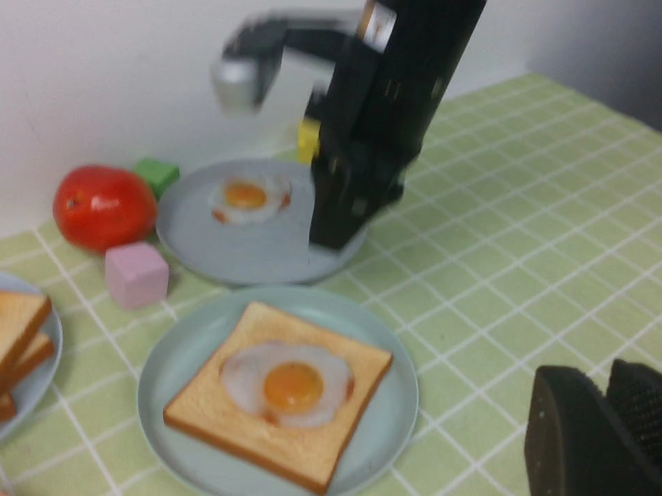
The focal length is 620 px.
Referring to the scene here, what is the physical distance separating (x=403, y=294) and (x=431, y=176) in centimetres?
22.7

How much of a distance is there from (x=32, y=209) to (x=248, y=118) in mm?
229

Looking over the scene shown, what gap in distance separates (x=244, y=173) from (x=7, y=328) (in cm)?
31.7

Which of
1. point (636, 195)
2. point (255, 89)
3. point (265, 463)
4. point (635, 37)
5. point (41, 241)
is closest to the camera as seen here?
point (255, 89)

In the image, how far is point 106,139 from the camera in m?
0.585

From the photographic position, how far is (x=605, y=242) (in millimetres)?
681

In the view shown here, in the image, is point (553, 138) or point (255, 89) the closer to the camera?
point (255, 89)

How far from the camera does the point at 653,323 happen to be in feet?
1.898

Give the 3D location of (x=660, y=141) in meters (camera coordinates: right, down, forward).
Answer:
(0.484, -0.157, 0.905)

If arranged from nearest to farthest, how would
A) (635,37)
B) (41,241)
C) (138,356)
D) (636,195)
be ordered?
1. (138,356)
2. (41,241)
3. (636,195)
4. (635,37)

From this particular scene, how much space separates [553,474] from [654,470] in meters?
0.023

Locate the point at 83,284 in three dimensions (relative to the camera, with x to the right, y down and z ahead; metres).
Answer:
(-0.212, 0.031, 0.545)

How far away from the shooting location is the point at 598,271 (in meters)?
0.637

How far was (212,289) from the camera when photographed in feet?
1.809

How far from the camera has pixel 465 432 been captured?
457 mm

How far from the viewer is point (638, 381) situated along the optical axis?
0.105 m

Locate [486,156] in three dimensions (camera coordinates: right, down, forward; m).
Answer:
(0.205, -0.122, 0.817)

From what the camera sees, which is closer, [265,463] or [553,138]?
[265,463]

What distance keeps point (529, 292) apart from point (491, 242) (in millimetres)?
83

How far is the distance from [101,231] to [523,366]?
367 millimetres

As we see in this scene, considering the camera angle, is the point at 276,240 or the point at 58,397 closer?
the point at 58,397

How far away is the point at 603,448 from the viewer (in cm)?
8.3

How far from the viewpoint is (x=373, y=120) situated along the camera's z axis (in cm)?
33.7
